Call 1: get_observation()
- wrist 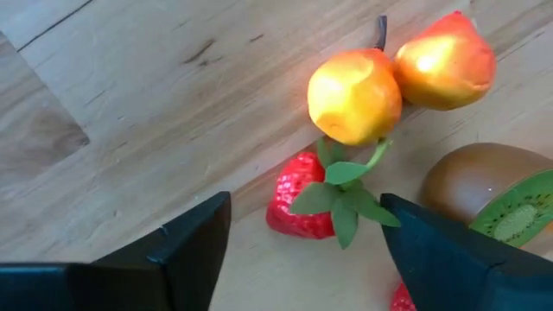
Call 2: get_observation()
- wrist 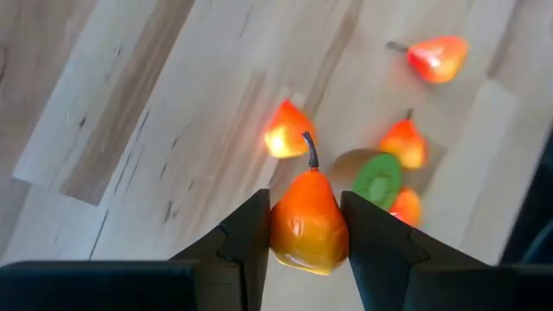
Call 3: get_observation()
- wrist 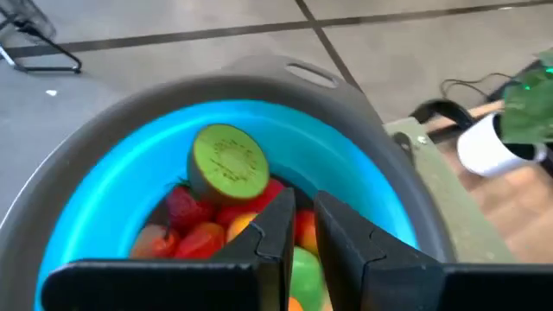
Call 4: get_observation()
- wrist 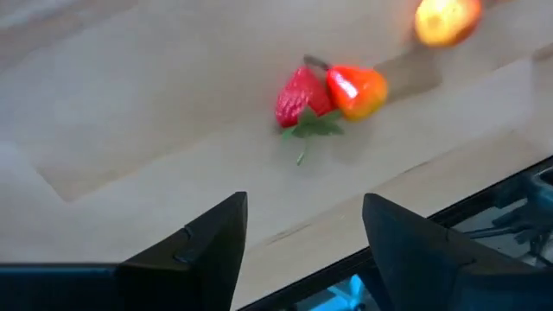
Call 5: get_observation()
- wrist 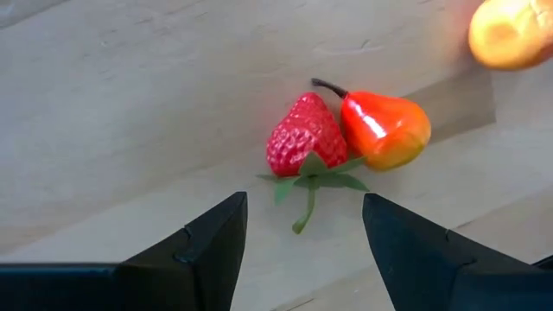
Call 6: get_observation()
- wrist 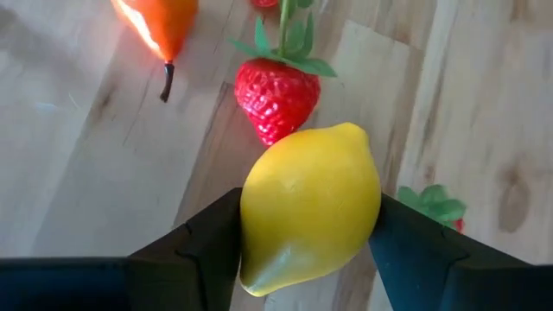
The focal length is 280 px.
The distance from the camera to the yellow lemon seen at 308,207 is eight centimetres.
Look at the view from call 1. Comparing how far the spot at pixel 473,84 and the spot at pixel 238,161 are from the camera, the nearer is the spot at pixel 473,84.
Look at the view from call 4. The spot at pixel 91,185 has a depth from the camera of sixteen centimetres.
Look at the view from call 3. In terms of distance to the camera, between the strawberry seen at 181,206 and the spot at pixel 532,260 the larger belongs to the spot at pixel 532,260.
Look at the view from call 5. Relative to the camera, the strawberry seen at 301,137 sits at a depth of ten centimetres.
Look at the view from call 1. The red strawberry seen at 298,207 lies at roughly nine centimetres from the camera.
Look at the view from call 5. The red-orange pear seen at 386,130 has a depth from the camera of ten centimetres.
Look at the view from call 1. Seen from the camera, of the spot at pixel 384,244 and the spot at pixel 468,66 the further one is the spot at pixel 384,244.
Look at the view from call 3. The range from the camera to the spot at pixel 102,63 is one hundred forty-four centimetres.
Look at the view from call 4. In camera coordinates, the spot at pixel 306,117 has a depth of fourteen centimetres.
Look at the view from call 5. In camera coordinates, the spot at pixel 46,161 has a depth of eleven centimetres.
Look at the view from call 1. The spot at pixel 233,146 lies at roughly eleven centimetres from the camera.
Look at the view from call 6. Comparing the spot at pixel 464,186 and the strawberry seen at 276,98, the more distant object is the spot at pixel 464,186.
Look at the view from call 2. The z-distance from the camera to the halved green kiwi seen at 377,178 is seventeen centimetres.
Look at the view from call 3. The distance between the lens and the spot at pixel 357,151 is eighteen centimetres.
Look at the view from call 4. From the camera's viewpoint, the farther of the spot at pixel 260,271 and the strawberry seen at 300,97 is the spot at pixel 260,271.
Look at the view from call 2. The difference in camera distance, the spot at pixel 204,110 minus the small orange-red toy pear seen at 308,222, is eight centimetres.
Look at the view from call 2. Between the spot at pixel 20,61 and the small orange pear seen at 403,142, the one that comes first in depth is the spot at pixel 20,61.
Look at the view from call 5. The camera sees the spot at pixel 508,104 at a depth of fourteen centimetres.
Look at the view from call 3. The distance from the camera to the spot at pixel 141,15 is one hundred sixty-nine centimetres.
